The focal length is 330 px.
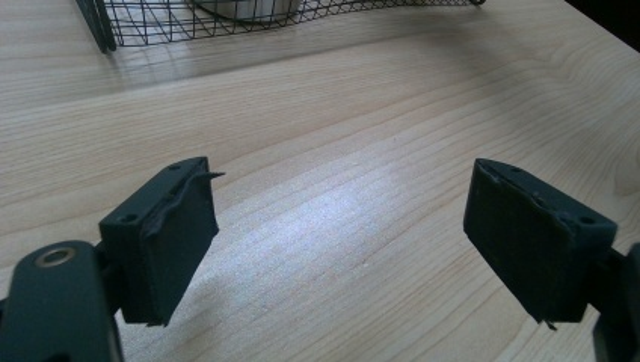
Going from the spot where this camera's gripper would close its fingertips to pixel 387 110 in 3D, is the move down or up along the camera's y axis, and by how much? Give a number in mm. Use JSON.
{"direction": "up", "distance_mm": 42}

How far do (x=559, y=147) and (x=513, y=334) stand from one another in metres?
0.16

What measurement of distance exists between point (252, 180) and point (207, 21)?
129mm

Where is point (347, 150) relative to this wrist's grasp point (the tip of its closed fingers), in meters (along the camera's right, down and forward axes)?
(0.011, -0.013, 0.082)

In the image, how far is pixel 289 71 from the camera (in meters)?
0.21

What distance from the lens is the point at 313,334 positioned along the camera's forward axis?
5.15 inches

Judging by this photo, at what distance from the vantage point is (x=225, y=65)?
202mm

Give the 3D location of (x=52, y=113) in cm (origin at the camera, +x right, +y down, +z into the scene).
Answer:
(-12.7, -3.2, 15.4)

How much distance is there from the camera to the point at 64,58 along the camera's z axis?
0.17 meters

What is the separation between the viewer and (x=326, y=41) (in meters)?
0.24

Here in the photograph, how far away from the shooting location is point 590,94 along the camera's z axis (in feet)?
1.02

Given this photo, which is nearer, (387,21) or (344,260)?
(344,260)

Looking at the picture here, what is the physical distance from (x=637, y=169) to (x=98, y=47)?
391mm

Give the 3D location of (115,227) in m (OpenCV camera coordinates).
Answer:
(-0.040, 0.009, 0.064)

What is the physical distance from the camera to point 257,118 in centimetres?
18.5

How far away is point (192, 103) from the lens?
0.18m

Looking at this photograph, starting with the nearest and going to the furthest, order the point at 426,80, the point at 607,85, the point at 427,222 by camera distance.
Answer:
the point at 427,222, the point at 426,80, the point at 607,85

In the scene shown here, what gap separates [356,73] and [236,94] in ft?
0.29

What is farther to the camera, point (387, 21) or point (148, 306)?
point (387, 21)

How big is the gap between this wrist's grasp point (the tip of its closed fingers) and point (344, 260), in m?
0.06

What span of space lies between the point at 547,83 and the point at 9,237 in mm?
386

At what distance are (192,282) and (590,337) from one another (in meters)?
0.19

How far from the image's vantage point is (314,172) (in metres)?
0.17

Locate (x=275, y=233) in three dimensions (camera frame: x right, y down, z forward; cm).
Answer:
(-2.0, 2.4, 15.1)

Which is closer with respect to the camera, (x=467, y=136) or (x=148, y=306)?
(x=148, y=306)

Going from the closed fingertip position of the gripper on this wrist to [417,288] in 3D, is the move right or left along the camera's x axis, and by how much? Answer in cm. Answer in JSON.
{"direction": "right", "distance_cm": 4.1}

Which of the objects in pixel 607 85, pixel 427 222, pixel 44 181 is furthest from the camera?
pixel 607 85
